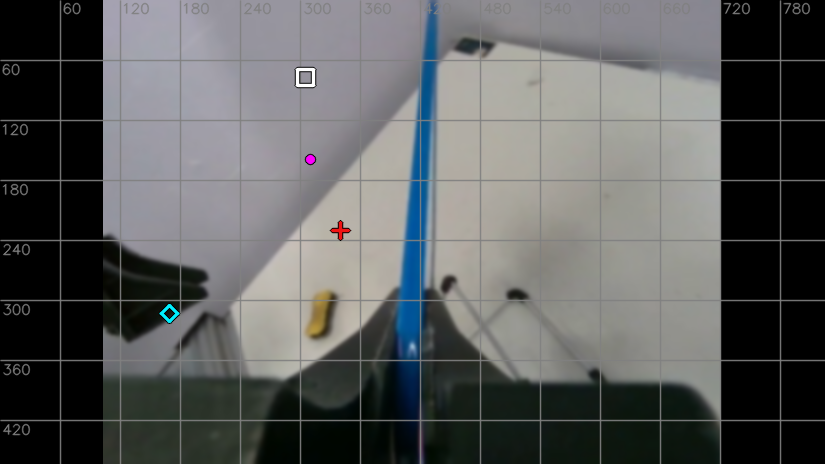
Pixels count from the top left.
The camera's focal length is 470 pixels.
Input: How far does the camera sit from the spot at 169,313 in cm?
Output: I'd say 50.2 cm.
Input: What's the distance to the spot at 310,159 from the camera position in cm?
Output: About 92.0 cm.
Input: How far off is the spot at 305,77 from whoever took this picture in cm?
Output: I'd estimate 85.3 cm.
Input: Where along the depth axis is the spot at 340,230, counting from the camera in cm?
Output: 81.9 cm from the camera.
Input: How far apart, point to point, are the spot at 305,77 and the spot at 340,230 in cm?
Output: Approximately 28.4 cm.
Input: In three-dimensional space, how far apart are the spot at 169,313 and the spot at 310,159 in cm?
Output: Just about 47.9 cm.
